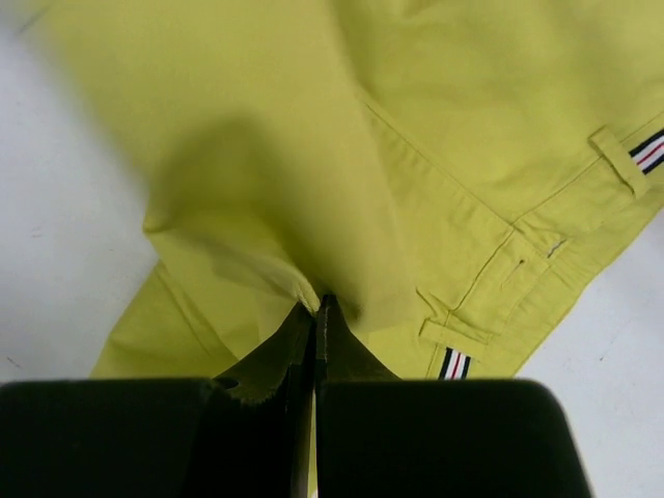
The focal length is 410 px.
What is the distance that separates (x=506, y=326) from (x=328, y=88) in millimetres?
209

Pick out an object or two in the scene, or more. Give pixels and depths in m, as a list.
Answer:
- trousers [467, 125]: 0.277 m

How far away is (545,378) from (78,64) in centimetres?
38.5

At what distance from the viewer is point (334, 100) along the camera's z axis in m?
0.238

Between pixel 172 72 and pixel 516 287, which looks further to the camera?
pixel 516 287

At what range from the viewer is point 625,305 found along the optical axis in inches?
12.19

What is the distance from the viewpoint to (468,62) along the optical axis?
0.260 meters

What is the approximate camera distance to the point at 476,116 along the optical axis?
27.6 cm

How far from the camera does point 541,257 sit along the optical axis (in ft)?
0.973

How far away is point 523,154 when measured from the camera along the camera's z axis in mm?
284

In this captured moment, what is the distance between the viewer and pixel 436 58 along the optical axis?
257 millimetres

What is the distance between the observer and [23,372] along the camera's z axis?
0.906 feet

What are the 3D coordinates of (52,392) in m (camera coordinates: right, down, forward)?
(-0.023, 0.011, 0.033)

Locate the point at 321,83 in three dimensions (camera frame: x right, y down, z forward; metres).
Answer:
(-0.007, -0.096, 0.234)

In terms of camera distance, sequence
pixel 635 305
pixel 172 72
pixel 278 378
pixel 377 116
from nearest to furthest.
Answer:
pixel 278 378, pixel 172 72, pixel 377 116, pixel 635 305

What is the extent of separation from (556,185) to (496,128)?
0.062 meters

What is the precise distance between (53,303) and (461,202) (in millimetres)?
285

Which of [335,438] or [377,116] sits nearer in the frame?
[335,438]
